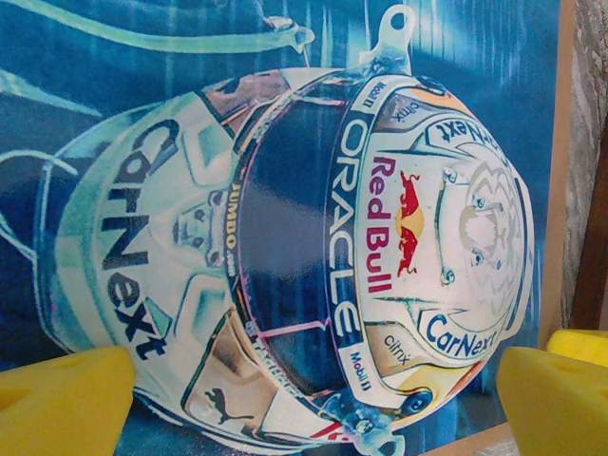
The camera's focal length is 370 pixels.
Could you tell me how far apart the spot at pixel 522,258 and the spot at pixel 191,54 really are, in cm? 18.4 centimetres
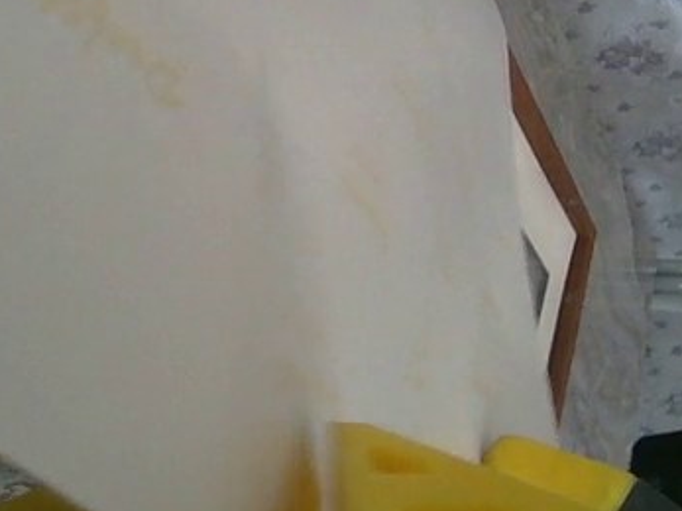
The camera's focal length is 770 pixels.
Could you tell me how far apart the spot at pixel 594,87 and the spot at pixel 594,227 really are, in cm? 13.2 centimetres
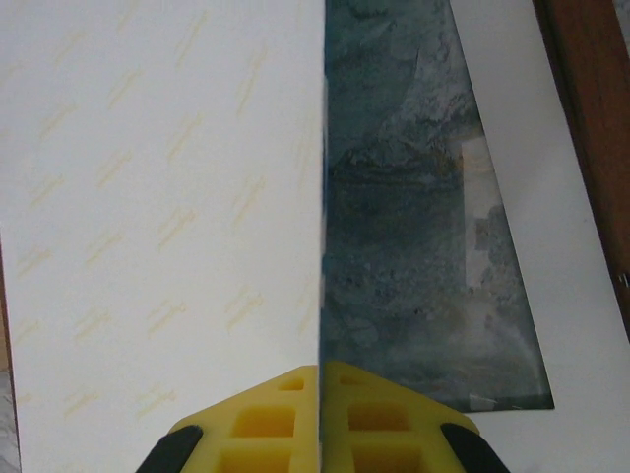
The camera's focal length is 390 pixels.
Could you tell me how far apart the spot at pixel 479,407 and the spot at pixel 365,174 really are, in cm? 10.1 centimetres
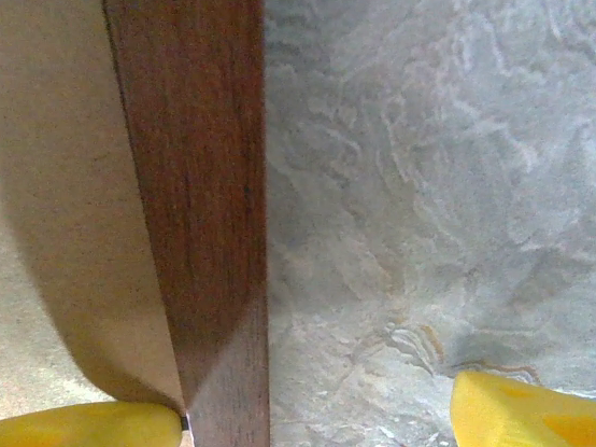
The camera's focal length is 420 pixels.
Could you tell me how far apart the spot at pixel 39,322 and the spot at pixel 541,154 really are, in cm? 8.6 centimetres
